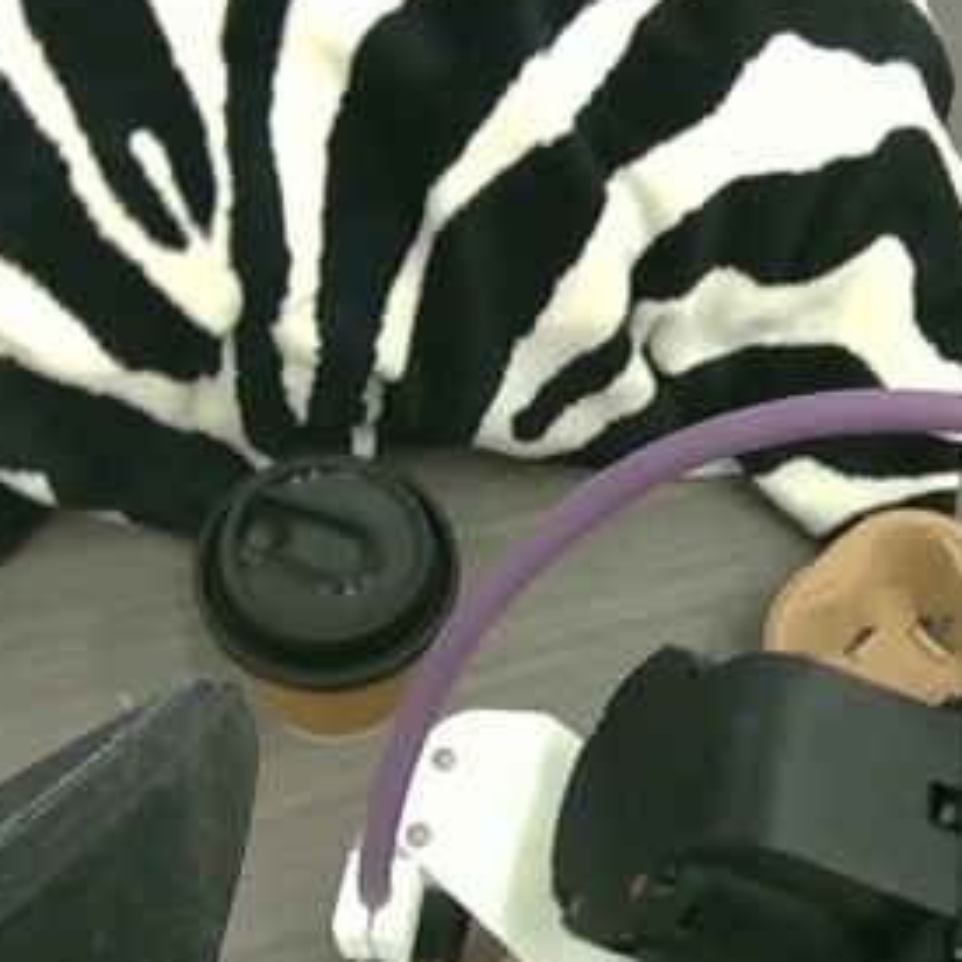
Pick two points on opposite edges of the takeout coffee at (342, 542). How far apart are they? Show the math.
Real span ≈ 8.4 cm
Edges: (263, 679), (386, 468)
Apparent span = √((386 − 263)² + (679 − 468)²) = 244 px
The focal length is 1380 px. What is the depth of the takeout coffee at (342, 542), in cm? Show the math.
Distance = focal length × real span ÷ apparent span = 1380 × 8.4 ÷ 244 = 47.5 cm
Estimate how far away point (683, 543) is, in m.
0.599
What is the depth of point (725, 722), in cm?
22.7
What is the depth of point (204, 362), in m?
0.490
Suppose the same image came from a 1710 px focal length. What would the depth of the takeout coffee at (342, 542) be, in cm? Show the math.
Distance = focal length × real span ÷ apparent span = 1710 × 8.4 ÷ 244 = 58.9 cm
